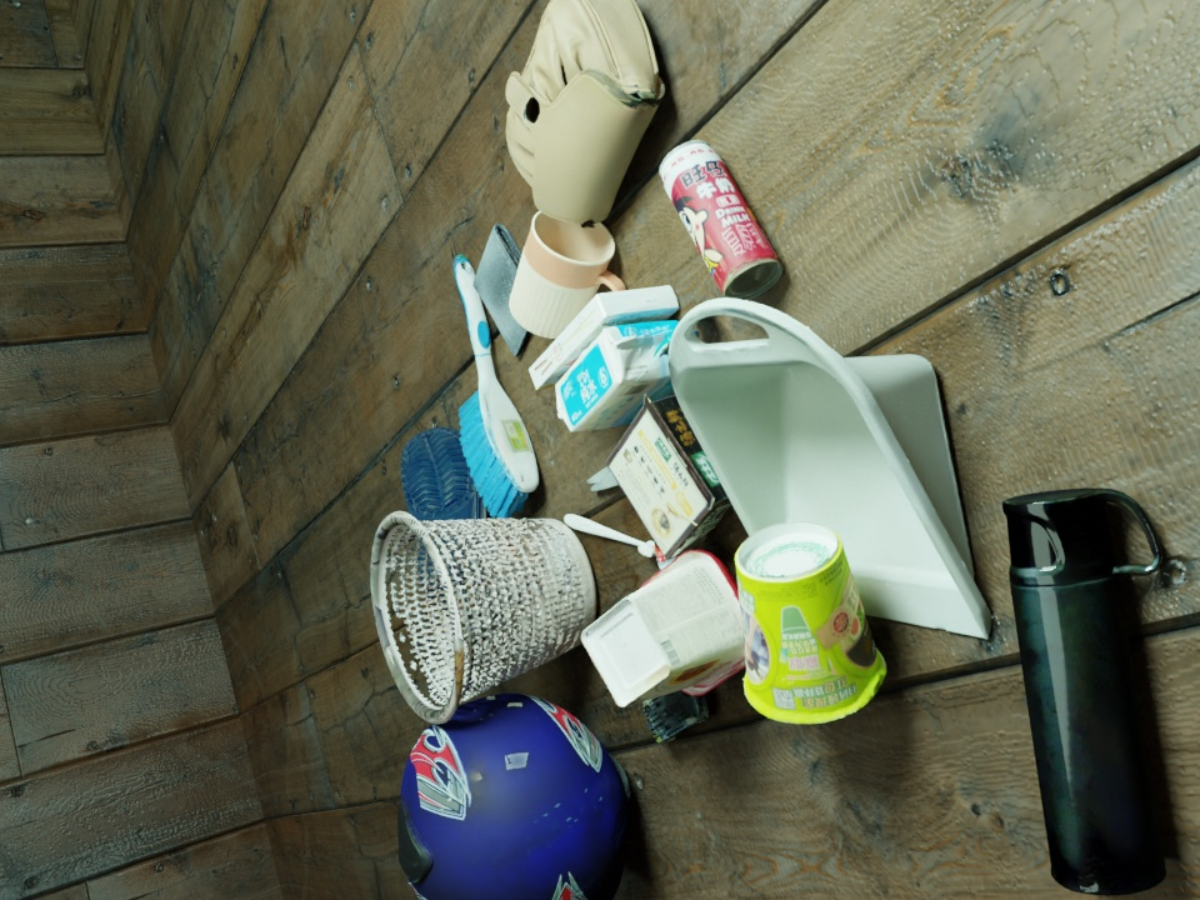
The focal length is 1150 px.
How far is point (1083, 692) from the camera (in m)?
0.677
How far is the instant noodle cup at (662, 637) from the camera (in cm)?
101.6
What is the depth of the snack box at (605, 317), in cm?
109.1
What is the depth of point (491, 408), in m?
1.322
